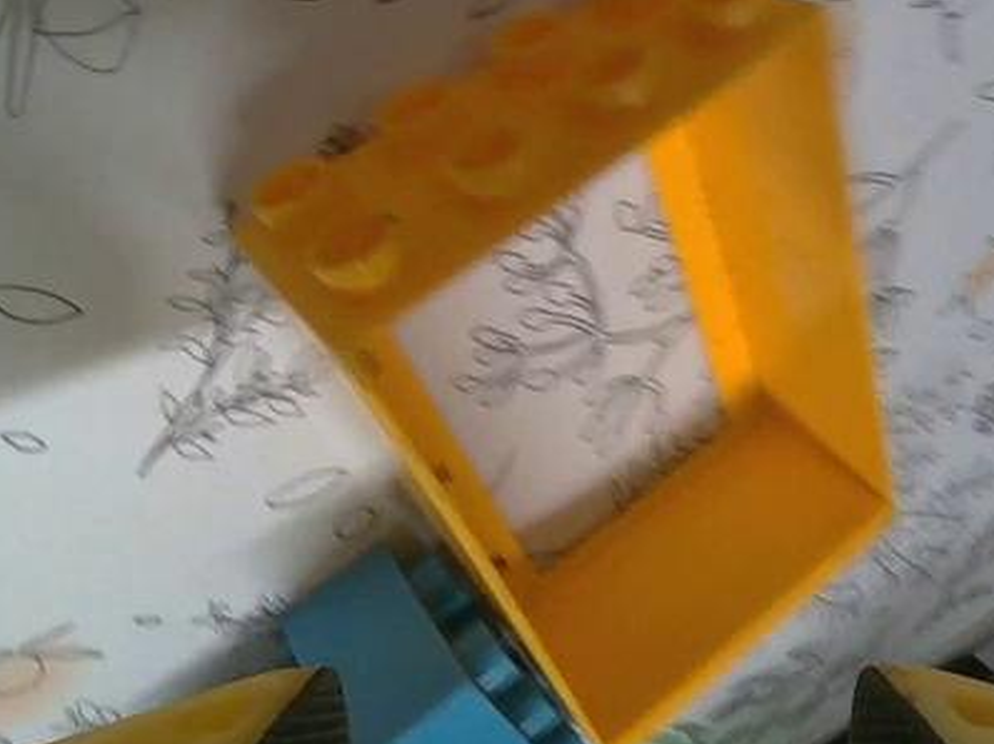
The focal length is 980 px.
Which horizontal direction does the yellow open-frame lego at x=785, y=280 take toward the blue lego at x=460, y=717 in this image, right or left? Left.
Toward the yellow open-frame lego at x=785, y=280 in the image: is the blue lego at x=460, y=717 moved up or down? Up.
